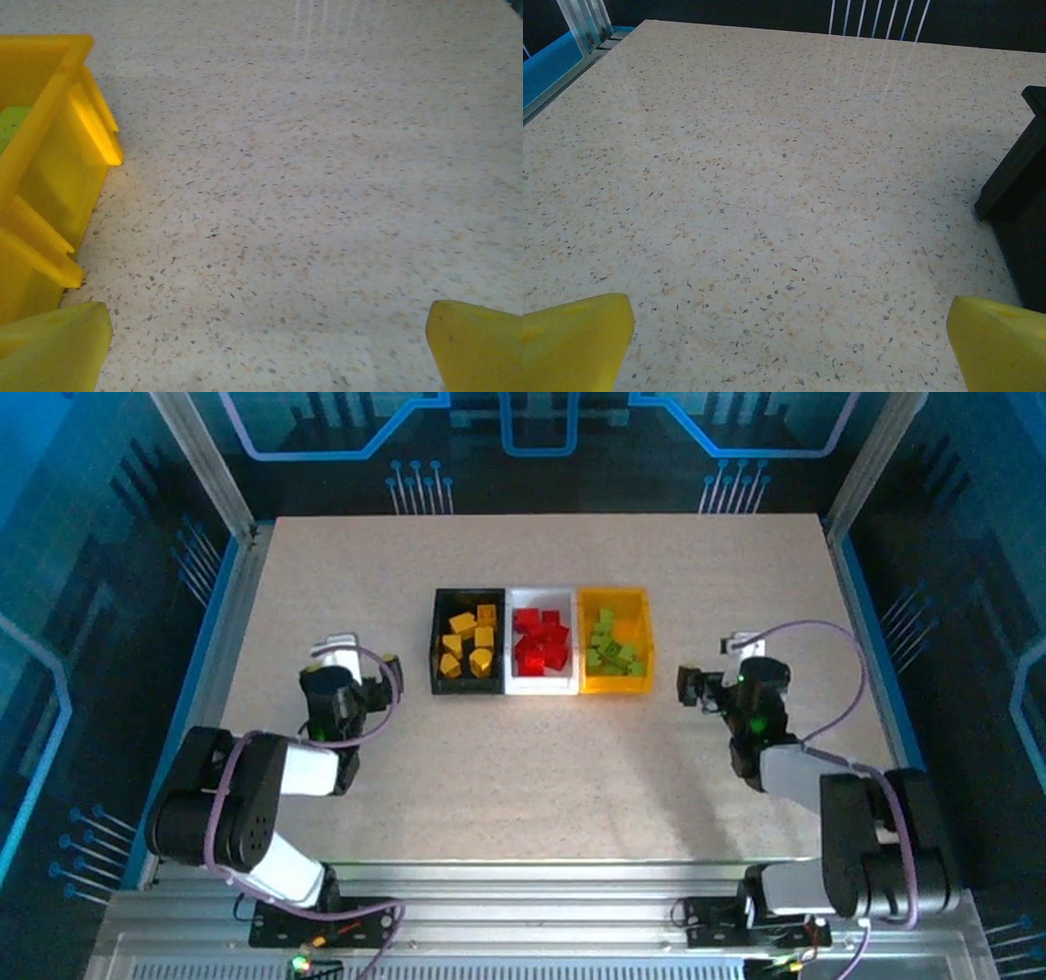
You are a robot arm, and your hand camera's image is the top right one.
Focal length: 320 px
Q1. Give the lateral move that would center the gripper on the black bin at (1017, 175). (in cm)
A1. 13 centimetres to the right

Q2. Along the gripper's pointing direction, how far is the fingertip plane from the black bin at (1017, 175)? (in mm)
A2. 101 millimetres

